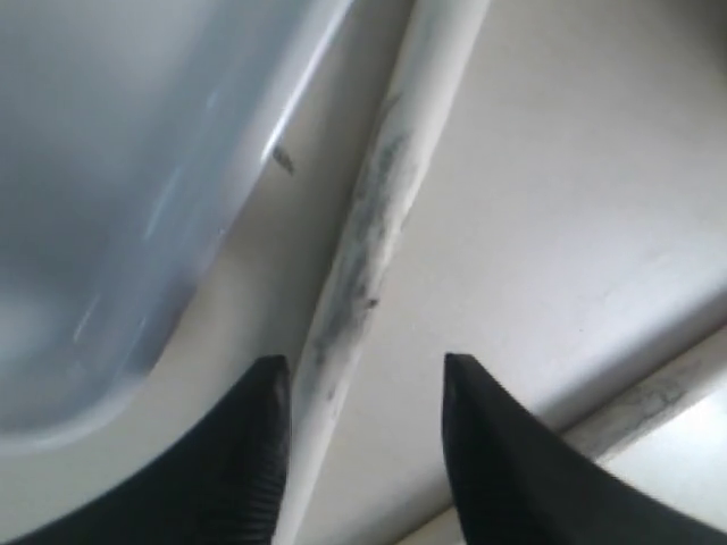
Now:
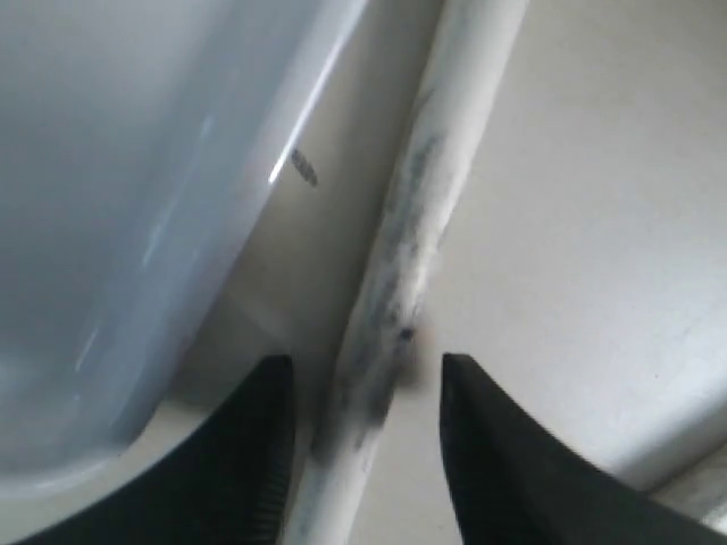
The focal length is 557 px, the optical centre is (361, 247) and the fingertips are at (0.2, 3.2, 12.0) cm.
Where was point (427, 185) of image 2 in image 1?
[394, 177]
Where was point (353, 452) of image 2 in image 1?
[325, 403]
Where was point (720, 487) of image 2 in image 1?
[627, 420]
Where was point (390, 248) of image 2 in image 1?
[360, 230]
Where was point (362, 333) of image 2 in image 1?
[335, 302]
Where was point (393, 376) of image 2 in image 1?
[361, 337]
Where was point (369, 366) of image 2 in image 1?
[340, 330]
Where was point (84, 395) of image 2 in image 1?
[84, 361]
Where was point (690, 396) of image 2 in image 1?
[609, 345]
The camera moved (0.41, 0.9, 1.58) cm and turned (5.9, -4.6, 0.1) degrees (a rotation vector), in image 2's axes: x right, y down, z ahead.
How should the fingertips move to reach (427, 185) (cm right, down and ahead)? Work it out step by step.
Same point in image 1: (394, 177)
Lens distortion: small
With the camera's turn undone = (394, 177) rotated by (-5.9, 4.6, -0.1) degrees = (439, 234)
Shift in y = 234 − 185 = 49 px
Pixels from centre = 234 − 247 = -13 px
Depth = (focal length × move down − pixels from centre × move ahead) / shift = (557 × 0.9 − (-13) × 1.58) / 49 = (501.3 − (-20.54)) / 49 = 521.84 / 49 = 10.6 cm
Right of the camera = (x − centre x) × depth / focal length = (427 − 361) × 10.6 / 557 = 1.3 cm
Down from the camera = (y − centre y) × depth / focal length = (185 − 247) × 10.6 / 557 = -1.2 cm
Offset = (right, down, depth) − fingertips = (1.3, -1.2, 10.6) − (0.2, 3.2, 12.0) = (1.1, -4.4, -1.4) cm
Between the fingers? no
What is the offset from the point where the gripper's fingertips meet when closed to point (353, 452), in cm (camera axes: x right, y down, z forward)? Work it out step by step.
Same point in image 1: (325, 403)
Lens distortion: small
With the camera's turn undone = (325, 403) rotated by (-5.9, 4.6, -0.1) degrees = (370, 467)
Shift in x = 370 − 353 = 17 px
Pixels from centre = 370 − 361 = 9 px
Depth = (focal length × move right − pixels from centre × move ahead) / shift = (557 × 0.41 − 9 × 1.58) / 17 = (228.37 − 14.22) / 17 = 214.15 / 17 = 12.6 cm
Right of the camera = (x − centre x) × depth / focal length = (353 − 361) × 12.6 / 557 = -0.2 cm
Down from the camera = (y − centre y) × depth / focal length = (452 − 247) × 12.6 / 557 = 4.6 cm
Offset = (right, down, depth) − fingertips = (-0.2, 4.6, 12.6) − (0.2, 3.2, 12.0) = (-0.4, 1.4, 0.6) cm
Between the fingers? maybe
